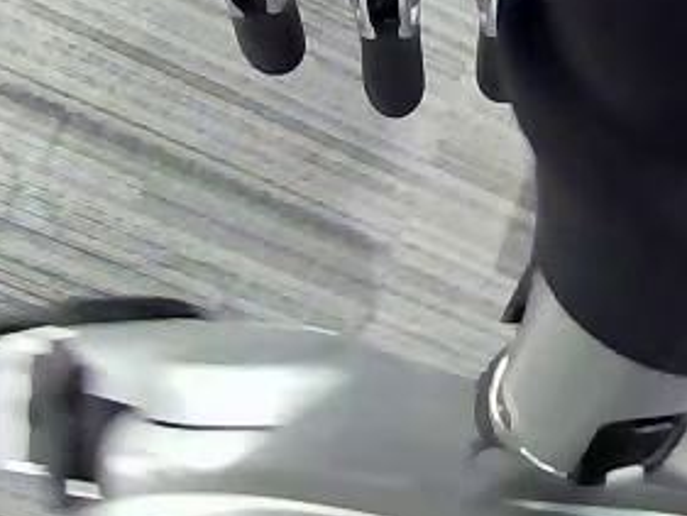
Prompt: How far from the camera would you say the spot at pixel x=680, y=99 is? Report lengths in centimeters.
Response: 6.0

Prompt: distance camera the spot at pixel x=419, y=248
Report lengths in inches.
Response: 23.2

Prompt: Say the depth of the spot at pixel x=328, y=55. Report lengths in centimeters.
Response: 60.1

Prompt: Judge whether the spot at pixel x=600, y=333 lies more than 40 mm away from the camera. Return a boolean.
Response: True

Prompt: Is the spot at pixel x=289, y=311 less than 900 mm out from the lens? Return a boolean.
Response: True

